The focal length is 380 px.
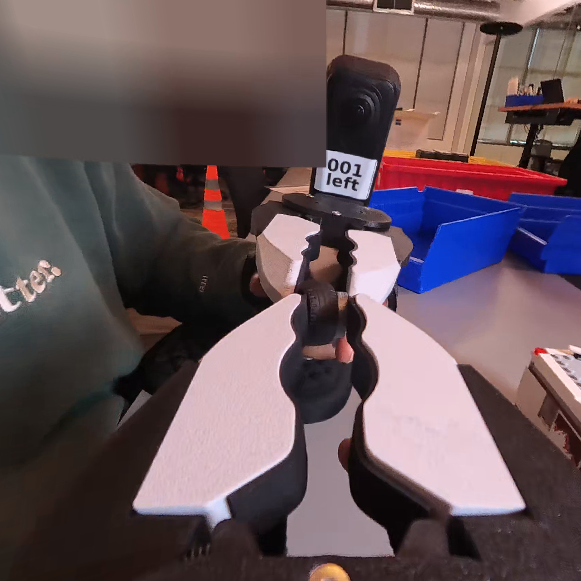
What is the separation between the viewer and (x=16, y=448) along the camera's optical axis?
0.205 meters

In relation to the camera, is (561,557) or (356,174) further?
(356,174)

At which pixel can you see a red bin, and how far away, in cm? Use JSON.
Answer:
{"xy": [463, 175], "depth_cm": 83.2}

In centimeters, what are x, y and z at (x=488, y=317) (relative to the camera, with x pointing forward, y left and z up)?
(46.0, -26.0, -3.6)

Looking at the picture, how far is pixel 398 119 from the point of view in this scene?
4.676ft

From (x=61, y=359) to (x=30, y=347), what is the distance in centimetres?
2.3

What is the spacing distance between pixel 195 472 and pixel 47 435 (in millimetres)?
212

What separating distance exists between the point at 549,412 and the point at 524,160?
14.121 feet

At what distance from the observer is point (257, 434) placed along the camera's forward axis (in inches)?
2.94

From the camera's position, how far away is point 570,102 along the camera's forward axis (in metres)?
2.733

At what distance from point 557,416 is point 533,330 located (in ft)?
0.824

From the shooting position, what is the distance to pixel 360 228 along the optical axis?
230 millimetres

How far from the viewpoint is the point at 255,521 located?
0.067 meters

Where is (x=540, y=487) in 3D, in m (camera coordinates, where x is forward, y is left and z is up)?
(0.059, -0.044, -0.035)

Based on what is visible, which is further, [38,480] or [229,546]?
[38,480]

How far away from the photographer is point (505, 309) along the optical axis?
0.484 m

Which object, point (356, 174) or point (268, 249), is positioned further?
point (356, 174)

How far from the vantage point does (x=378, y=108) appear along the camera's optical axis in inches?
9.03
